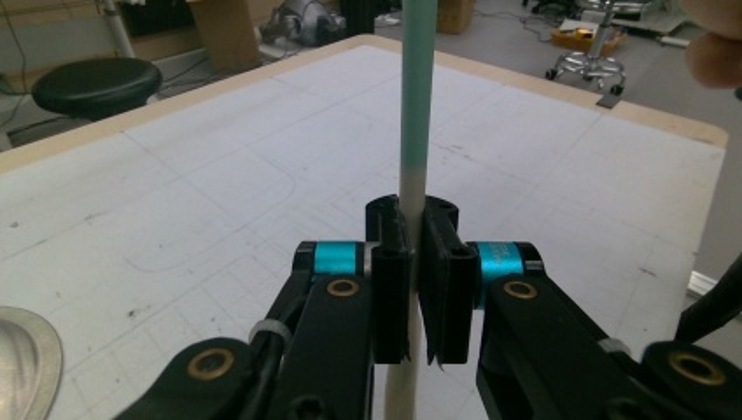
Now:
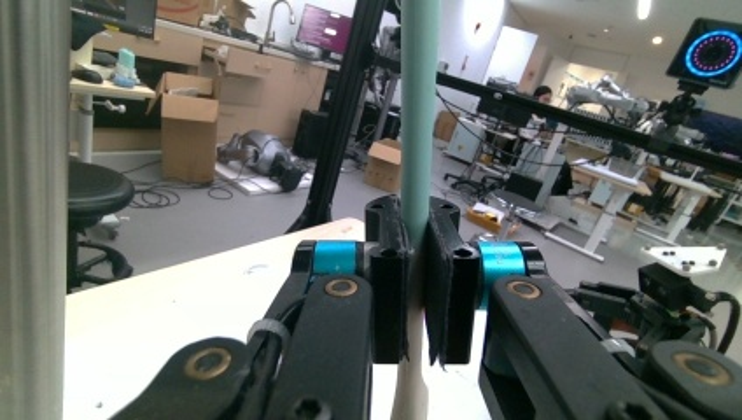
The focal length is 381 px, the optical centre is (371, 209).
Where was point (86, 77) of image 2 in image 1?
out of view
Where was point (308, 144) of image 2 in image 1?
[355, 1]
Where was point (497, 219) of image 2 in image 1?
[592, 34]
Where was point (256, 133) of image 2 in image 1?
[293, 1]
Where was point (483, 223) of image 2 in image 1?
[574, 43]
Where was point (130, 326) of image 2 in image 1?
[68, 157]
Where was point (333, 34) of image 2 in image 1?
out of view
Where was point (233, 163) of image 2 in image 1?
[279, 41]
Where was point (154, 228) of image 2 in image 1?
hidden
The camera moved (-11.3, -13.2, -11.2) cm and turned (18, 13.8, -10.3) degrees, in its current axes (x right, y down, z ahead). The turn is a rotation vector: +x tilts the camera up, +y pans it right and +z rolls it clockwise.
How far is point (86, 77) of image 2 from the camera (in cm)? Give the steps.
In image 1: out of view, so can't triangulate
Depth by eye ≈ 129.4 cm
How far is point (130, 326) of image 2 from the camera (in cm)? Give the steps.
In image 1: (68, 157)
Lens distortion: small
Corrected for the turn = (68, 157) rotated by (-18, -13.8, 10.3) degrees = (-104, 203)
Shift in x = -104 - 130 = -234 px
Pixels from centre = -104 - 371 = -475 px
Depth = (focal length * move right - pixels from centre * move ahead) / shift = (381 * (-11.3) - (-475) * (-11.2)) / (-234) = (-4305.3 - 5320) / (-234) = -9625.3 / (-234) = 41.1 cm
